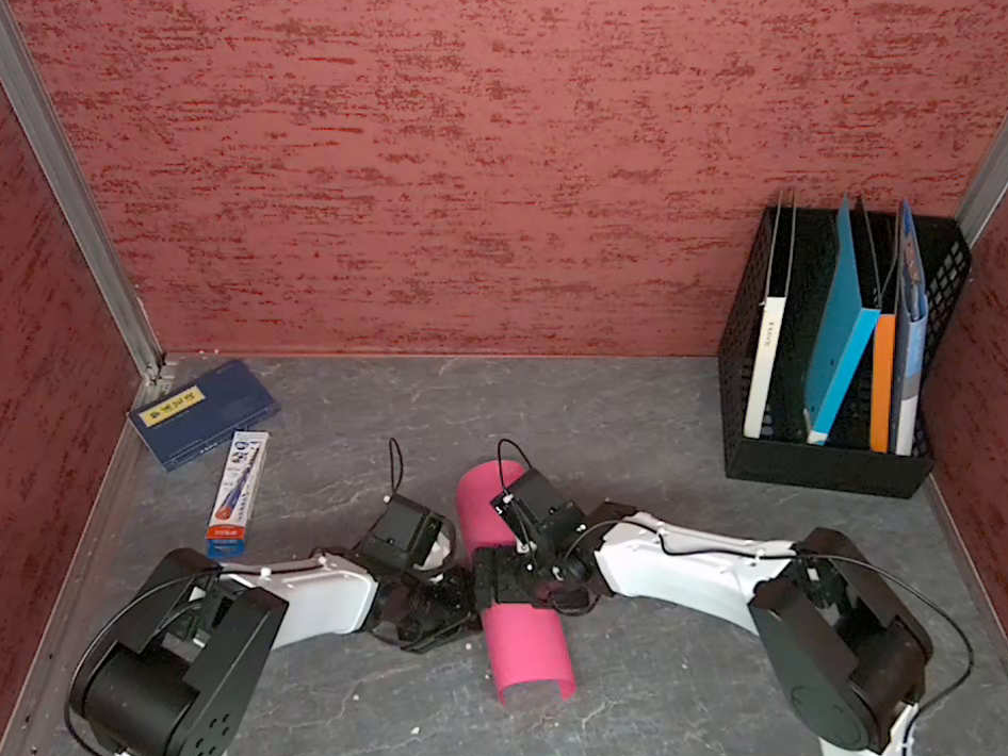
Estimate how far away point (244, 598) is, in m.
0.511
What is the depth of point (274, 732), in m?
0.866
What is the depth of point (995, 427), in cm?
101.5
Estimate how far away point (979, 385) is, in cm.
104.7
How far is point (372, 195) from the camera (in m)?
1.034
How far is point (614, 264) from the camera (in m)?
1.122
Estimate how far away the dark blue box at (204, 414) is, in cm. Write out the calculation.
Opposite edges: (145, 444), (262, 385)
Real size ≈ 18.7 cm
Size in pixels = √((262 − 145)² + (444 − 385)²) = 131 px
Focal length ≈ 770 px
Distance = focal length × real size ÷ size in pixels = 770 × 18.7 ÷ 131 = 109.9 cm
